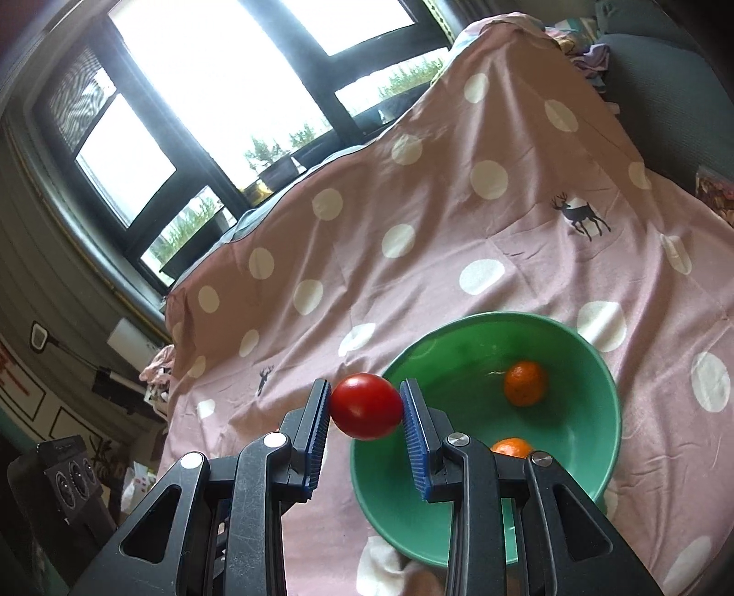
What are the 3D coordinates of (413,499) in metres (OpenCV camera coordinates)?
(0.042, 0.164, 0.210)

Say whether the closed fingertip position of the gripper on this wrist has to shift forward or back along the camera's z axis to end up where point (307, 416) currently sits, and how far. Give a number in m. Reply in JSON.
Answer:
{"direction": "back", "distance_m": 0.037}

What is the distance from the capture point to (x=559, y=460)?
0.170 m

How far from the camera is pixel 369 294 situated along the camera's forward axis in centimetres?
46.7

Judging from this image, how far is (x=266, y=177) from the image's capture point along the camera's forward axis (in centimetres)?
115.1

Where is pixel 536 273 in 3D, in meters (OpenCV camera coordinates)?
(0.221, -0.054, 0.318)

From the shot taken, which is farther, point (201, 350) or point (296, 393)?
point (201, 350)

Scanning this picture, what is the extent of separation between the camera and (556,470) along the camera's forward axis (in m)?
0.057

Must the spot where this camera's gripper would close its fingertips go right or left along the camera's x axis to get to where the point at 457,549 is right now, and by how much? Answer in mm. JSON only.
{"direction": "right", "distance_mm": 19}

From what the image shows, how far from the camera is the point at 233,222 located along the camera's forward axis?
3.888 feet

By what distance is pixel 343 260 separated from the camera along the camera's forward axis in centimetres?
51.8

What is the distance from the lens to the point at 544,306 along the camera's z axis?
0.278 m

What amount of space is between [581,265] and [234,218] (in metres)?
1.245

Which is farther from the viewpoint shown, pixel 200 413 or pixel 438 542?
pixel 200 413

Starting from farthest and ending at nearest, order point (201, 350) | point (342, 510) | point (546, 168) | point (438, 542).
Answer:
1. point (201, 350)
2. point (546, 168)
3. point (342, 510)
4. point (438, 542)

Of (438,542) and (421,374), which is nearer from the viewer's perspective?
(438,542)

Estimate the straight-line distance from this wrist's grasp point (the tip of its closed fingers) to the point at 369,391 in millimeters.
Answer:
23

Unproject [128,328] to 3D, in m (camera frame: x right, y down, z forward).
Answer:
(-1.053, 0.063, 0.921)

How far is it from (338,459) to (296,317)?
0.301 m

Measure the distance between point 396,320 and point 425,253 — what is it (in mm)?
139

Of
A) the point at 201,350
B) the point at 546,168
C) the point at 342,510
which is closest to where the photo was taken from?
the point at 342,510

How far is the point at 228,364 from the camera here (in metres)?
0.595

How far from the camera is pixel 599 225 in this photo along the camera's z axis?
0.296 metres

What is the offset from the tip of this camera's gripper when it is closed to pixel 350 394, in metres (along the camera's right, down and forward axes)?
(-0.007, -0.005, -0.022)

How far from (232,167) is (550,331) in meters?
1.343

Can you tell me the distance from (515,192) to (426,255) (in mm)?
189

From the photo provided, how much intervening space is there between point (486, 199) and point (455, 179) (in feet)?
0.231
